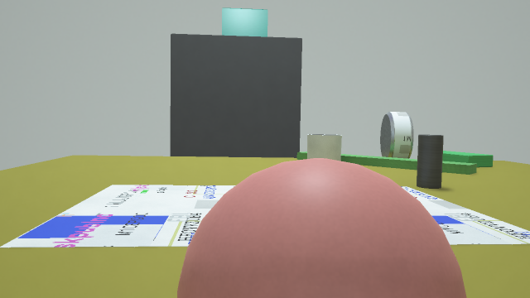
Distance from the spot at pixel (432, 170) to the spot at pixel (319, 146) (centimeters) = 23.4
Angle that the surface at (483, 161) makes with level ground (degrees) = 90
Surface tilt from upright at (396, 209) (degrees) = 53
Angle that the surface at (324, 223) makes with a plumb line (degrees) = 40
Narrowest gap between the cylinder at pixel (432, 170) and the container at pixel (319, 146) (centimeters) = 20.3
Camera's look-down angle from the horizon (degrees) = 4
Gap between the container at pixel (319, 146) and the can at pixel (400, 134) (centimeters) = 7.9
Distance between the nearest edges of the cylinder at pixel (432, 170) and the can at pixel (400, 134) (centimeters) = 21.9
